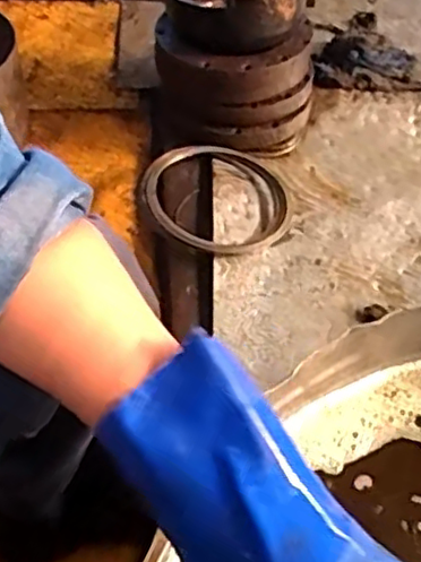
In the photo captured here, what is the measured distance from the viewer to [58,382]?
1.186 ft

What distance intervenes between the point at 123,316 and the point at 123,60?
3.219 ft

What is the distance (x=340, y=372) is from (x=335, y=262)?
45.3 cm

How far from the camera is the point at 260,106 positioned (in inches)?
40.60

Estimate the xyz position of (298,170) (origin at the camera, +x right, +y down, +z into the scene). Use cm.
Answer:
(13.2, -16.7, 106.8)

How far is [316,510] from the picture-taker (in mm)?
331

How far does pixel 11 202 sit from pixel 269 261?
64.4 cm

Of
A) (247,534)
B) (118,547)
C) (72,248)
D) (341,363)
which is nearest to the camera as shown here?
(247,534)

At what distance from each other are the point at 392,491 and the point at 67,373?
269mm

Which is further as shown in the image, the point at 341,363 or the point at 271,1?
the point at 271,1

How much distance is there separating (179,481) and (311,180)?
2.532 ft

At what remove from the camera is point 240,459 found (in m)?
0.332

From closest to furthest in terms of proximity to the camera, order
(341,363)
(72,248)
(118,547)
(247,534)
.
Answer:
(247,534), (72,248), (341,363), (118,547)

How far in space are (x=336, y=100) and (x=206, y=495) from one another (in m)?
0.934

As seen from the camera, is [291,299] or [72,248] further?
[291,299]

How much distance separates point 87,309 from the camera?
35.6 centimetres

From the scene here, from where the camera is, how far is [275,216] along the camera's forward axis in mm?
996

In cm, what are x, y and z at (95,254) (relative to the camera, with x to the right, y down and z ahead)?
(-5.9, -1.4, 37.2)

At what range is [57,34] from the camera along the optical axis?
1329mm

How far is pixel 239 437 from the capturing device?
0.334 metres

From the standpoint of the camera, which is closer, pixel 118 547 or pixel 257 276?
pixel 118 547

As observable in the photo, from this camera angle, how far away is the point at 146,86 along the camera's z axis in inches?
46.77

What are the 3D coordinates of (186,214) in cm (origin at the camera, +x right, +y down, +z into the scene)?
(-3.5, -9.5, 101.7)
